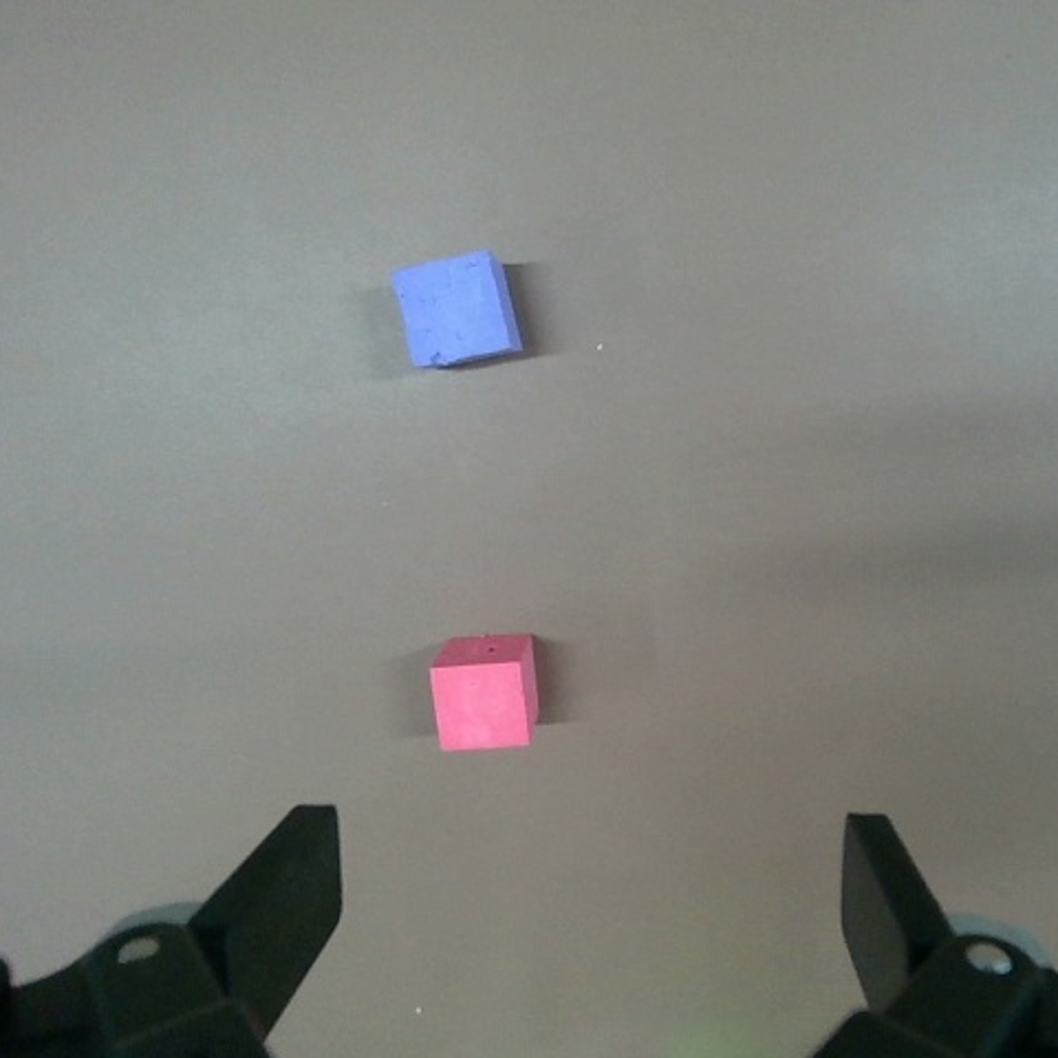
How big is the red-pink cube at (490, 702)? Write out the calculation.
Physical size ~ 7.8 cm
Endpoints: (486, 635), (494, 747)
Size in the image = sqrt((494 - 486)**2 + (747 - 635)**2) = 112 px
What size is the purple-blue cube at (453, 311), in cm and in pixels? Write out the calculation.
Physical size ~ 6.7 cm
Endpoints: (404, 322), (512, 299)
Size in the image = sqrt((512 - 404)**2 + (322 - 299)**2) = 110 px
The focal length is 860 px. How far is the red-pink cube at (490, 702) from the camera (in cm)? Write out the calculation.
Depth = focal length * physical size / size in the image = 860 * 7.8 / 112 = 59.9 cm
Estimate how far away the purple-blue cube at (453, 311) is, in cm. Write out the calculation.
Depth = focal length * physical size / size in the image = 860 * 6.7 / 110 = 52.4 cm
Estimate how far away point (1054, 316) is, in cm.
57.7
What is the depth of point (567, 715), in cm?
62.5
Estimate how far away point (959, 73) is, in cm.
54.7
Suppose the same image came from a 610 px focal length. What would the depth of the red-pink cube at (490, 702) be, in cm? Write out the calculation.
Depth = focal length * physical size / size in the image = 610 * 7.8 / 112 = 42.5 cm
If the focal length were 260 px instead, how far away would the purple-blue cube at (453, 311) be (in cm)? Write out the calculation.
Depth = focal length * physical size / size in the image = 260 * 6.7 / 110 = 15.8 cm
